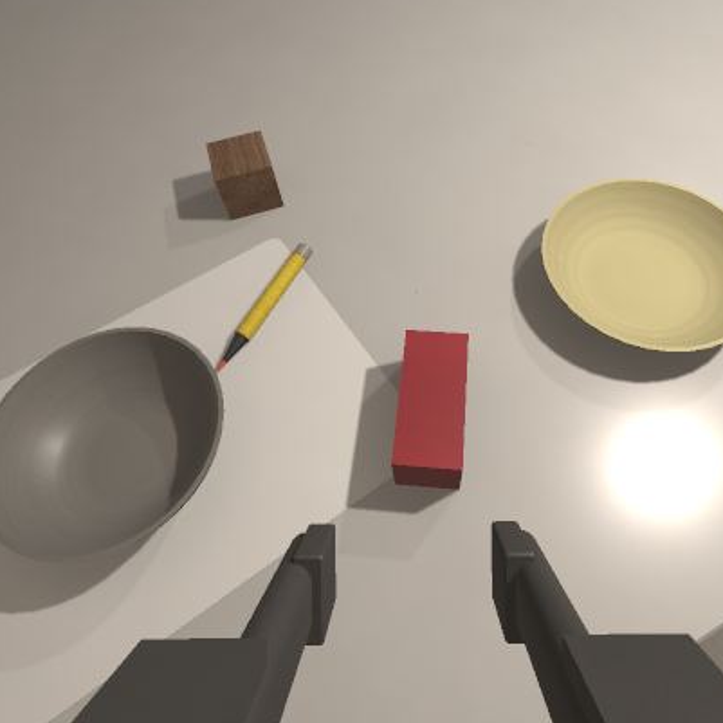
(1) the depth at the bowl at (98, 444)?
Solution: 15.2 inches
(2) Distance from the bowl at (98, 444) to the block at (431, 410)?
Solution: 8.6 inches
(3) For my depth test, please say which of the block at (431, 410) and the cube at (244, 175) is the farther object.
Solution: the cube
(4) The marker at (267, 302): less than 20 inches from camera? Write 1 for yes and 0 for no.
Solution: 1
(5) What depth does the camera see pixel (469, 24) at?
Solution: 22.5 inches
